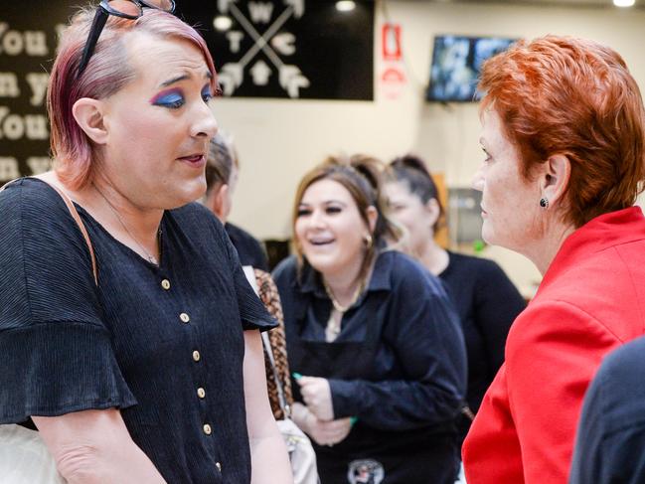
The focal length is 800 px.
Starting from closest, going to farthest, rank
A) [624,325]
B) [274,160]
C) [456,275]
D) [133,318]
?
[624,325]
[133,318]
[456,275]
[274,160]

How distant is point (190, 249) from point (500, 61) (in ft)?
2.16

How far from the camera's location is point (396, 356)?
8.66 ft

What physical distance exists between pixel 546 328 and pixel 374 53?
17.3 feet

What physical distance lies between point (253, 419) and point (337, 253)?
1.23 m

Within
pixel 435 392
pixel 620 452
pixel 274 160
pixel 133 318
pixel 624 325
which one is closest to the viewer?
pixel 620 452

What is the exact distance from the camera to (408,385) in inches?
102

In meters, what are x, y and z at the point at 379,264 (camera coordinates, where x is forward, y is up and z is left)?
(2.75, -0.08, -0.19)

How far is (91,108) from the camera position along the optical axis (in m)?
1.36

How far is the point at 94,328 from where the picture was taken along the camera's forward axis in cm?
123

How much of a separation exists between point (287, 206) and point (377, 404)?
12.0 feet

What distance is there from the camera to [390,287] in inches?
104

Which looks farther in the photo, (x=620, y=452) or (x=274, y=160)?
(x=274, y=160)

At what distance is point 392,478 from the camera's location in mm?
2574

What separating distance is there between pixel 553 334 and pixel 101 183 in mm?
797

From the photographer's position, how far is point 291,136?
6098mm

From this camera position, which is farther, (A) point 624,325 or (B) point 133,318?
(B) point 133,318

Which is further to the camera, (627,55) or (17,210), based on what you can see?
(627,55)

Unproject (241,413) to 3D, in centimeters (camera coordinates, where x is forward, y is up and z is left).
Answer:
(151, -32, 15)

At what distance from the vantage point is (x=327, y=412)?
2.50 m

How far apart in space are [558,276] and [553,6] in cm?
579

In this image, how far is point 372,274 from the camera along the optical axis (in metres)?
2.71

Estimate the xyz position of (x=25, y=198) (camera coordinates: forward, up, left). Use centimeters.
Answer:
(126, 7, 47)
